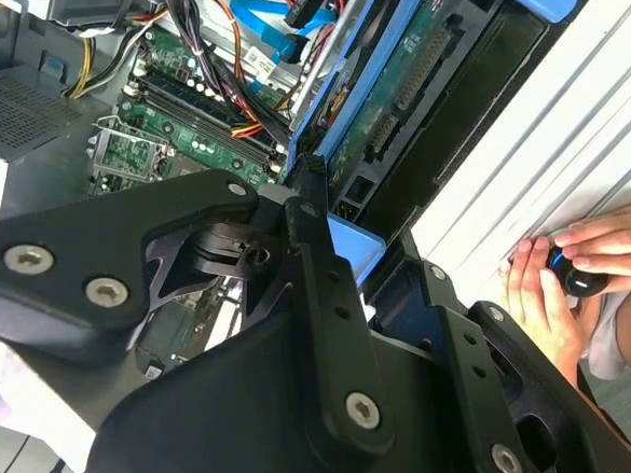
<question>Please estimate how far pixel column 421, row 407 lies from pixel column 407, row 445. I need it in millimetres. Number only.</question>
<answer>10</answer>
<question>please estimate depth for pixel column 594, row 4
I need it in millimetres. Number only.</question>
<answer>356</answer>
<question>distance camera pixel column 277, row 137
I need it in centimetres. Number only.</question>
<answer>33.8</answer>
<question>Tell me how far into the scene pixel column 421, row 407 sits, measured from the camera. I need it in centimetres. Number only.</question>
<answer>7.7</answer>
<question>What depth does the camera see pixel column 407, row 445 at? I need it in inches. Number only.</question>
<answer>2.7</answer>
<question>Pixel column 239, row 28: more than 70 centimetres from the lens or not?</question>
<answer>No.</answer>
